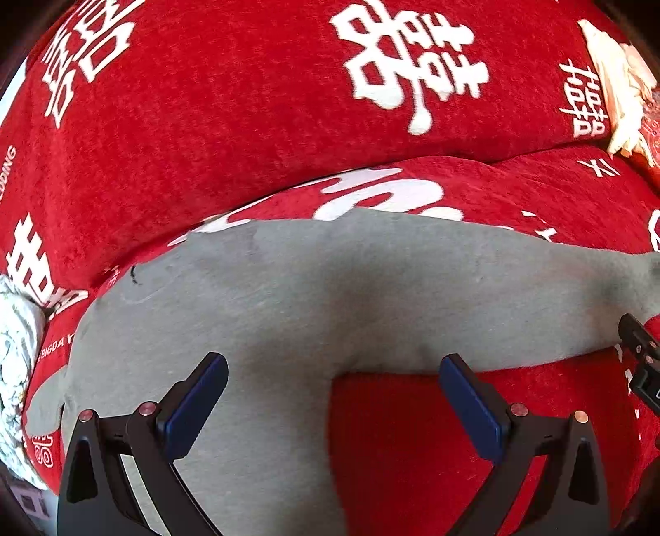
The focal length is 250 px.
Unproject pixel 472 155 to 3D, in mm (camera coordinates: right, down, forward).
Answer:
(187, -168, 272)

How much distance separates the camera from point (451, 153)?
0.272 meters

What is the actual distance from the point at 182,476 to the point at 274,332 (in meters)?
0.139

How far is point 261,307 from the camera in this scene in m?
0.190

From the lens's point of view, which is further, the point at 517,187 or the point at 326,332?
the point at 517,187

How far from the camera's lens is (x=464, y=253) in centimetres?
18.0

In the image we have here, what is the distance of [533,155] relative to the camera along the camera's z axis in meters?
0.263

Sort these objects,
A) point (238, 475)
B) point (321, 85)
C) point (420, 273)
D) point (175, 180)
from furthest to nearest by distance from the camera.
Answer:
point (175, 180) > point (321, 85) > point (420, 273) > point (238, 475)

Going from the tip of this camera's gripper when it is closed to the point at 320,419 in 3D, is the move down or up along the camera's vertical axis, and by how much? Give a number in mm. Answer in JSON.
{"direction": "down", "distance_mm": 45}

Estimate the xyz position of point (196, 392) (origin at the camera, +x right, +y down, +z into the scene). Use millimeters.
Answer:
(-50, 41, 78)

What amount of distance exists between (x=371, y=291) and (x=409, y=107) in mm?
210

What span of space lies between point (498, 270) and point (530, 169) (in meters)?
0.234

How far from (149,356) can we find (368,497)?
8.77 inches

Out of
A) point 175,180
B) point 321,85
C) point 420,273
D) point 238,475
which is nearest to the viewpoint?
point 238,475

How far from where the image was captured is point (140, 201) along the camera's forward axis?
9.64 inches

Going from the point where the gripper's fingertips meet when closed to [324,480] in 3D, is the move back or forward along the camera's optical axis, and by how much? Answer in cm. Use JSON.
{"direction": "back", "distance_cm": 2.2}

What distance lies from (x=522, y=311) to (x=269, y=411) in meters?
0.182

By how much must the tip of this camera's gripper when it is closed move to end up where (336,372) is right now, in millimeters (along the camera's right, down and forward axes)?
(3, 20, 16)

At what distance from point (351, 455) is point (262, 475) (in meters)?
0.057

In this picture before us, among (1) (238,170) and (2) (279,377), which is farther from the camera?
(1) (238,170)

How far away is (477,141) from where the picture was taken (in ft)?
0.827

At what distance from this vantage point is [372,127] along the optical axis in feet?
0.782

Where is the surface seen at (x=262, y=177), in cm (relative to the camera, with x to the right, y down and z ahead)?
(-8.2, -12.2, 27.3)

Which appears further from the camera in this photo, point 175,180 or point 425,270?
point 175,180

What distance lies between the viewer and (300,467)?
116 millimetres

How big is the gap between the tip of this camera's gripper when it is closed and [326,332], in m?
0.034

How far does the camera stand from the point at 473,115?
22.6 centimetres
